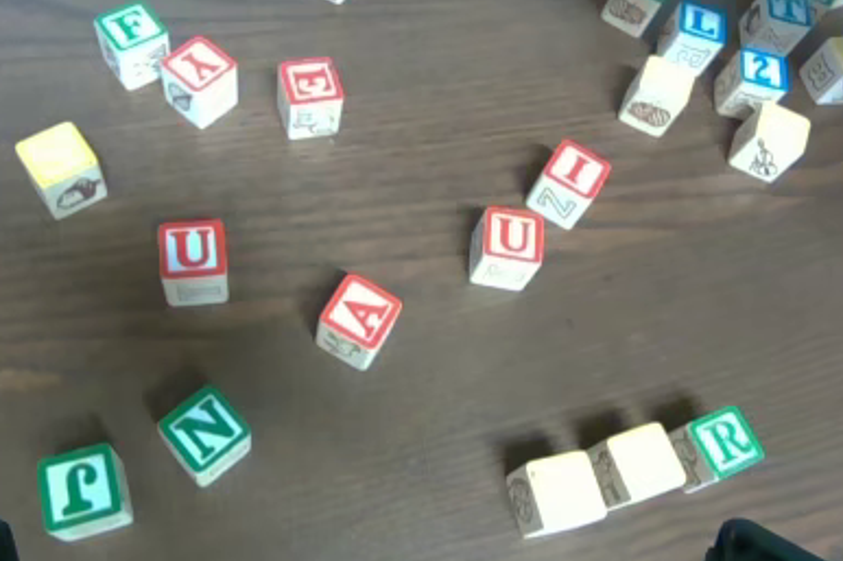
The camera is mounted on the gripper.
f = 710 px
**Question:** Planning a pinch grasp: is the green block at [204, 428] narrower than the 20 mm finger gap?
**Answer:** no

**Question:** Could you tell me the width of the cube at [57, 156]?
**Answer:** approximately 32 mm

